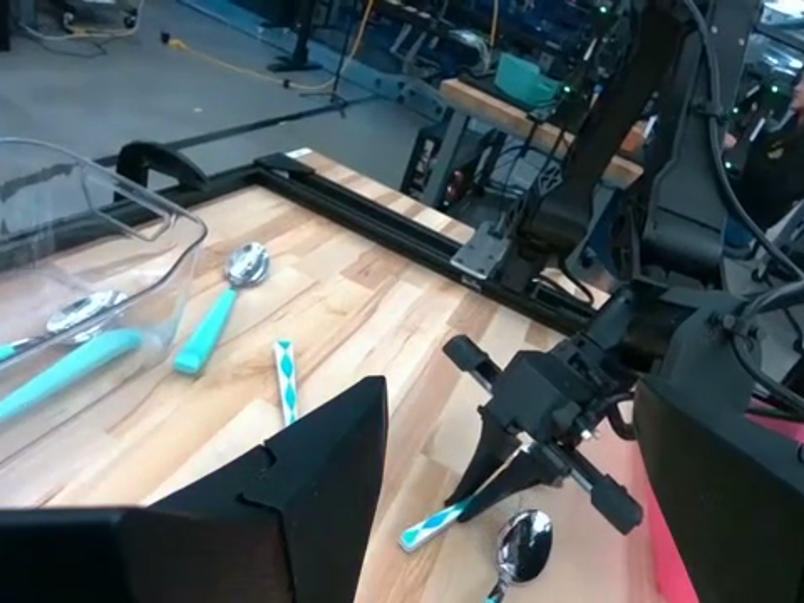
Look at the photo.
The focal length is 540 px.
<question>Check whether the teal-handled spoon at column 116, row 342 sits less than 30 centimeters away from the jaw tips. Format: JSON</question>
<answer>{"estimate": false}</answer>
